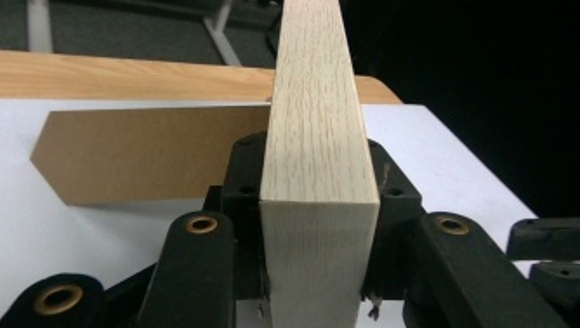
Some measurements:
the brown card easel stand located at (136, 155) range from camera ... 24 cm.
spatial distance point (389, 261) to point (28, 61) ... 39 cm.
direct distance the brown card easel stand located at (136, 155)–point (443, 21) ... 131 cm.
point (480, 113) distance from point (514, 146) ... 15 cm.
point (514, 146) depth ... 109 cm.
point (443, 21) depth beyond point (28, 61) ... 95 cm.
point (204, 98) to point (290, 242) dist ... 37 cm.
